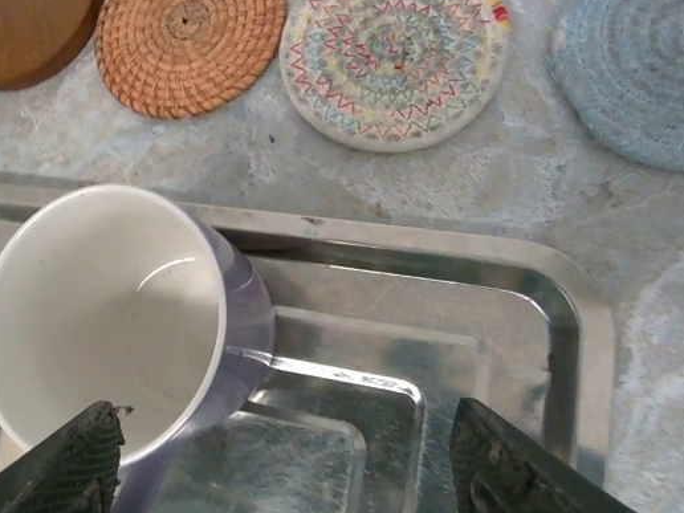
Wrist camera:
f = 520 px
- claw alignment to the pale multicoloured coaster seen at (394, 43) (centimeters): right 5; up 5
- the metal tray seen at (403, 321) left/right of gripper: right
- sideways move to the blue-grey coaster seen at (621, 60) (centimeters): right 14
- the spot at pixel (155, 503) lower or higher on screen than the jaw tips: lower
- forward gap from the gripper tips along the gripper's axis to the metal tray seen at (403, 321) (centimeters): 11
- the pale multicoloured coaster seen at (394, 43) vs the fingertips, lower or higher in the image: higher
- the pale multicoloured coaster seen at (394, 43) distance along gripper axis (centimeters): 19
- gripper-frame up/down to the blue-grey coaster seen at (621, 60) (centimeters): up 5
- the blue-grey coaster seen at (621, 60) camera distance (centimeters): 22
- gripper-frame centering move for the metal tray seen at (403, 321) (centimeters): right 5; down 6
